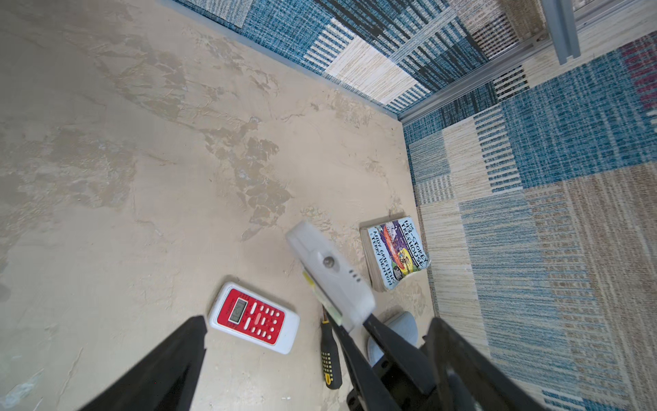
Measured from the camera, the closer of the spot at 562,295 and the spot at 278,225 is the spot at 278,225.
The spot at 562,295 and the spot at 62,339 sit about 81 cm from each other.
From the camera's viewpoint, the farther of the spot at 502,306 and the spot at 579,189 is the spot at 502,306.
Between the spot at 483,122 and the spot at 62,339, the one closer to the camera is the spot at 62,339.
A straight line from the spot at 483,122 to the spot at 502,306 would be 44 cm long.
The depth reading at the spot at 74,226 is 24 cm.
